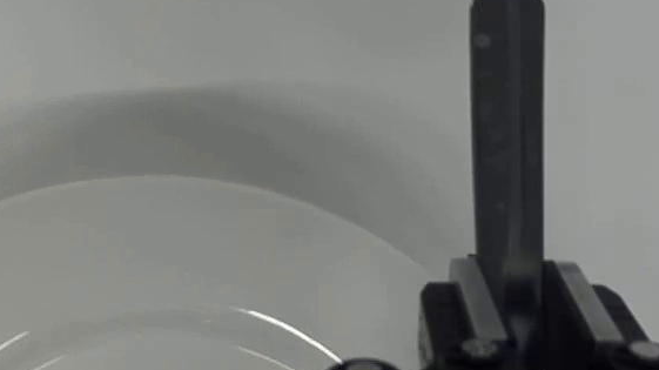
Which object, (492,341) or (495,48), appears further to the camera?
(495,48)

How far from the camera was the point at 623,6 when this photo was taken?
25.3 centimetres

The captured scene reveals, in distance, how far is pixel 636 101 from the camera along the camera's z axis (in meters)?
0.250

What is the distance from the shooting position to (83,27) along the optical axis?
0.864 ft

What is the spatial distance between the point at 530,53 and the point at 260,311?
0.116 metres

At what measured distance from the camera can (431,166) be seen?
25.3 centimetres

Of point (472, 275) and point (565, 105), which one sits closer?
point (472, 275)

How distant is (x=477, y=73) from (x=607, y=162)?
99mm

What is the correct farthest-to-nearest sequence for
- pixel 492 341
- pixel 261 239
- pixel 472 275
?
pixel 261 239
pixel 472 275
pixel 492 341

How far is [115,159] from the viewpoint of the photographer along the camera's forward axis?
10.29 inches

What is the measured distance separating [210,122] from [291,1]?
46 mm

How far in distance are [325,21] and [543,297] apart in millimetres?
130

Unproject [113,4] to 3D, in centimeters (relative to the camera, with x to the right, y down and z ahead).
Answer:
(-6.9, -5.8, 26.3)

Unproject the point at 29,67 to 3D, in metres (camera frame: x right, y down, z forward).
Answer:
(-0.096, -0.037, 0.263)

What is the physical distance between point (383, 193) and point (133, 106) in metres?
0.085

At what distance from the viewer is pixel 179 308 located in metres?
0.242

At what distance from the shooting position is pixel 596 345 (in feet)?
0.421

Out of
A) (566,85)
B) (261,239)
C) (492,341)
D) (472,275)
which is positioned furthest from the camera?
(566,85)

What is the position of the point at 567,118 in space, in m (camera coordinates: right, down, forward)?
(0.075, -0.021, 0.251)

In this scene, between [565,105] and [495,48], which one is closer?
[495,48]

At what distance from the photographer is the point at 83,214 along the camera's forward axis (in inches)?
9.24

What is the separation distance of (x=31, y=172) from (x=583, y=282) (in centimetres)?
18.3

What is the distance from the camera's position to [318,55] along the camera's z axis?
0.846 feet
